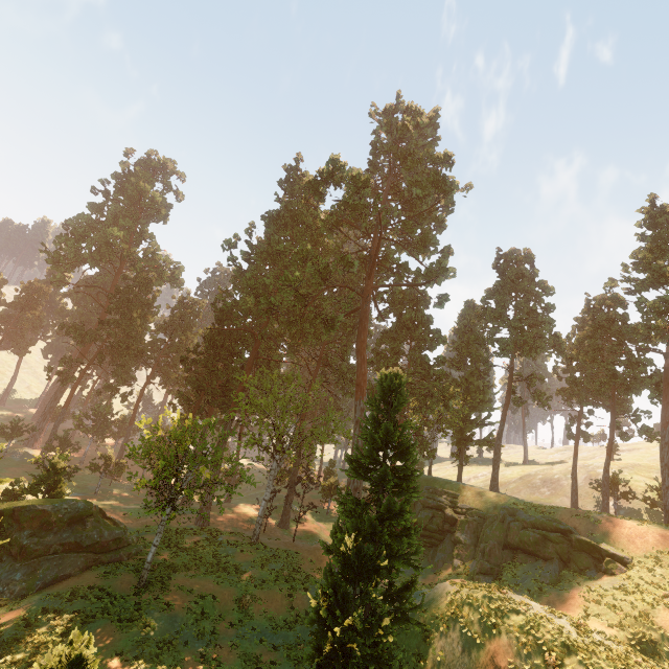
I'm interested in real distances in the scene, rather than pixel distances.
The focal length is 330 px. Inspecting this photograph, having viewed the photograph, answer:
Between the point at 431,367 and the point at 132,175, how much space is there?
60.2 metres

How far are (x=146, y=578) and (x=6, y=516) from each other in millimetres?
9482

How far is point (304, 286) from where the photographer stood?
3809 centimetres

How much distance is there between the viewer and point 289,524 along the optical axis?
38406mm

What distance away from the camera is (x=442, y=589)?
19.4 metres

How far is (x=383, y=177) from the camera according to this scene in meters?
41.6

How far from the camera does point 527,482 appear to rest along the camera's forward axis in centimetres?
5119

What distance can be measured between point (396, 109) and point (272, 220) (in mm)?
23679

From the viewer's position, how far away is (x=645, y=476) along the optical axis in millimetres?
43938

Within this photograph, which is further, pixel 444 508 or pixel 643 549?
pixel 444 508

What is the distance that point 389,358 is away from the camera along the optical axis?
39.8m

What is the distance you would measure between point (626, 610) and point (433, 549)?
15.6 metres

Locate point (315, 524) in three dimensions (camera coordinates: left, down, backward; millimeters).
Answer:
(2379, 23343, -41156)

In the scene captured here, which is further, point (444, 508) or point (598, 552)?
point (444, 508)

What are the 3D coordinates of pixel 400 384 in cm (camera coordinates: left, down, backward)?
(-351, 262, -1767)

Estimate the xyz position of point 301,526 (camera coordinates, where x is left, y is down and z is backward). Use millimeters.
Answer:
(3894, 22687, -39562)

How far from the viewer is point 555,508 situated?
2938 cm

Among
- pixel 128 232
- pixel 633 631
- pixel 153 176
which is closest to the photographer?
pixel 633 631

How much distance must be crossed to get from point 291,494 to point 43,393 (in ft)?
227

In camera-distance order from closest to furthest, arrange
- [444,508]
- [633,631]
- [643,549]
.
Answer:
[633,631], [643,549], [444,508]

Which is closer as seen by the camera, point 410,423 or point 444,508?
point 410,423

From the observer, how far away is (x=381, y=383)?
716 inches

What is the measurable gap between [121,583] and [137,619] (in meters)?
3.46
